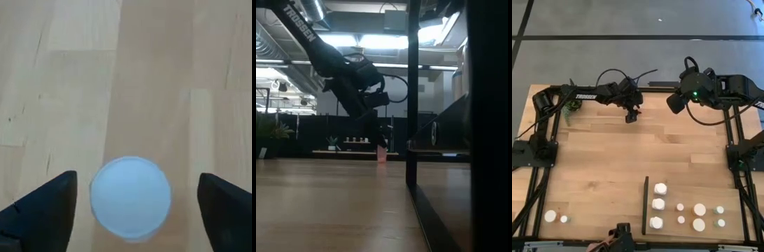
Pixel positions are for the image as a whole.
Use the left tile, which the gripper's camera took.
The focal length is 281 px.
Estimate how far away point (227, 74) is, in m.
0.163
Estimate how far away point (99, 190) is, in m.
0.087
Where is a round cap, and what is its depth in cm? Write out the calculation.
Pixel: (130, 198)
Opposite edges: (94, 175), (166, 217)
Size in the image = √((166 - 94)² + (217 - 175)²) = 83 px
Actual size ≈ 2.5 cm
Distance = focal length · actual size / size in the image = 281 · 2.5 / 83 = 8.5 cm
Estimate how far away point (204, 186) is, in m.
0.098
